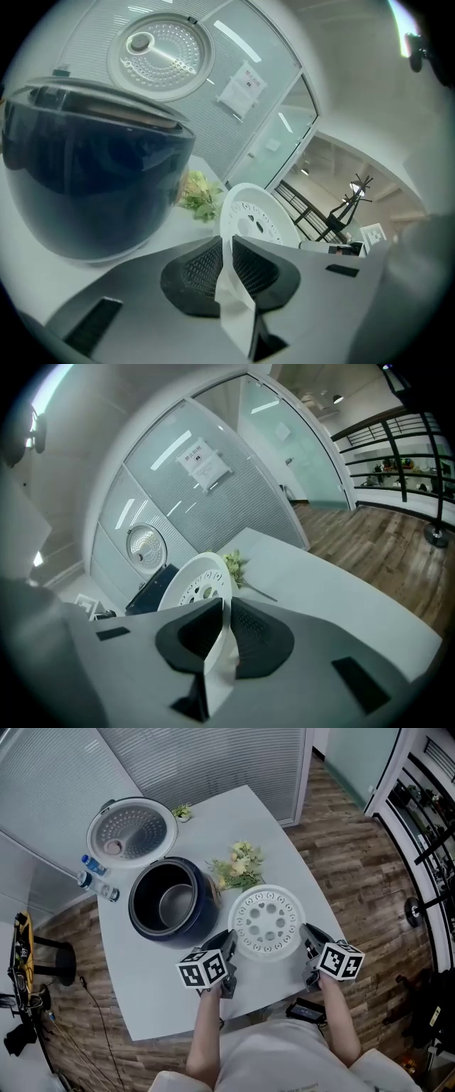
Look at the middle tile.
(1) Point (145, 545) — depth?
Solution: 46.6 centimeters.
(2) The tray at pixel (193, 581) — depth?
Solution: 21.5 centimeters.
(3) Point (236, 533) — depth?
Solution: 114.5 centimeters.
